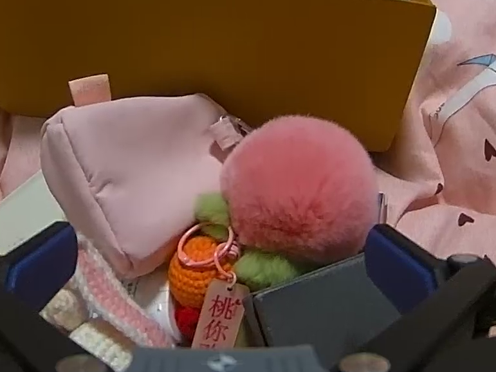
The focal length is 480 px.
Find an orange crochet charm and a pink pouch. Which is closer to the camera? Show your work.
Orange crochet charm: pixel (195, 277), depth ≈ 22.1 cm
Pink pouch: pixel (143, 170), depth ≈ 24.8 cm
Comparison: 22.1 < 24.8
Answer: orange crochet charm
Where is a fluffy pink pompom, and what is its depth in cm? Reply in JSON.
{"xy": [297, 190], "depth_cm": 20.7}
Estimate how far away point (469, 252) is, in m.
0.223
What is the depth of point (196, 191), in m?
0.258
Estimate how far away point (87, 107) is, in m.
0.245
